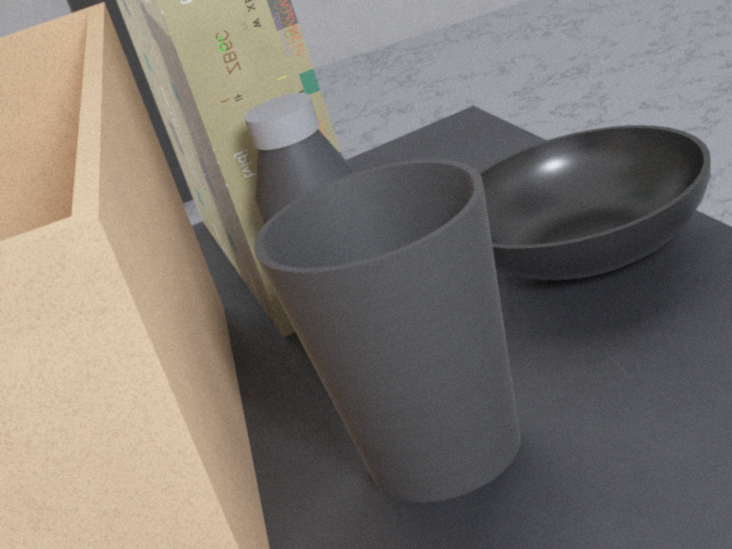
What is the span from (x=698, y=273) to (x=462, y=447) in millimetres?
165

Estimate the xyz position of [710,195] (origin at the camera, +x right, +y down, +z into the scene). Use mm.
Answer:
(668, -153, 2559)

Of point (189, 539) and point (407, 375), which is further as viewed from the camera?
point (407, 375)

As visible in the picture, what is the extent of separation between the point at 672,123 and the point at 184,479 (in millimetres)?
2672

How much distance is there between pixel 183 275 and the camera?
0.537m

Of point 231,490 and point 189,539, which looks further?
point 231,490

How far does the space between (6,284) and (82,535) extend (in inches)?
3.26

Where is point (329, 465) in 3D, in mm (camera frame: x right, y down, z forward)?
(-15, 77, 532)

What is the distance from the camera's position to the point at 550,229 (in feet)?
2.149

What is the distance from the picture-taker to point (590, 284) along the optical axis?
60.2cm

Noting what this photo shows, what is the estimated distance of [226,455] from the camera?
462 mm

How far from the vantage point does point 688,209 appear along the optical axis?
0.579 meters

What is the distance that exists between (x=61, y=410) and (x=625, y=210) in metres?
0.354

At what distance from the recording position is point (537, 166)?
676 mm

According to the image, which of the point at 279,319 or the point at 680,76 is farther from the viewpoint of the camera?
the point at 680,76

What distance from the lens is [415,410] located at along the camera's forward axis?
46.6 cm

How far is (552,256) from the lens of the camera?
57.3cm

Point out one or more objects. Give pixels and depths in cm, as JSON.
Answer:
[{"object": "bowl", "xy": [592, 199], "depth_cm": 66.5}]
